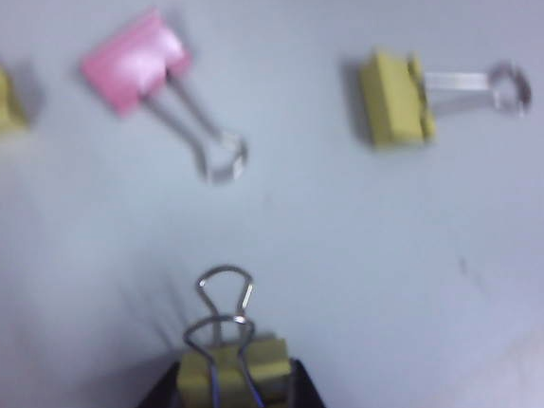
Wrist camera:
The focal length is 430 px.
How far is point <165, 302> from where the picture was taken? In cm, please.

About 10.6 cm.

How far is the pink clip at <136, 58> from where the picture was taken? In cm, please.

About 11.1 cm.

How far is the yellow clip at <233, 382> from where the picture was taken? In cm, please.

About 9.6 cm.

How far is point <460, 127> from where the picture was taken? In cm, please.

About 11.7 cm.

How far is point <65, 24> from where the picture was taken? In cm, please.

About 11.8 cm.

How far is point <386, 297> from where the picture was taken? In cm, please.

About 10.8 cm.

